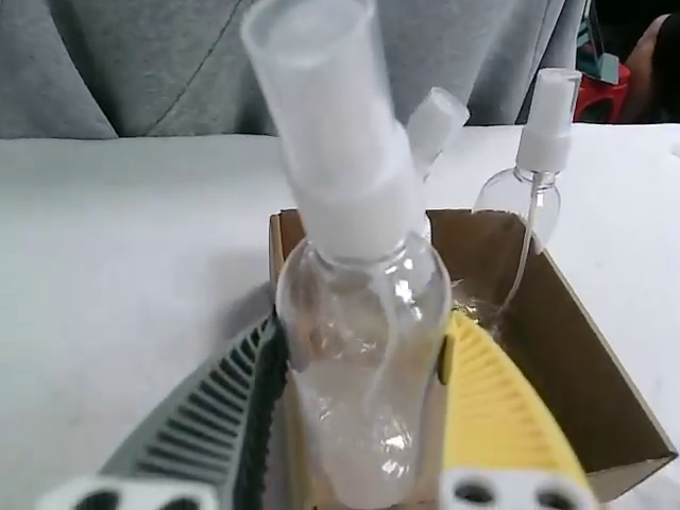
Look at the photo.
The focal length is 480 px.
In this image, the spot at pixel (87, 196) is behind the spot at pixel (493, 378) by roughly twenty-four centimetres.
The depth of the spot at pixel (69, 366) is twenty-four centimetres.
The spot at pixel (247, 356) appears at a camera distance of eleven centimetres.
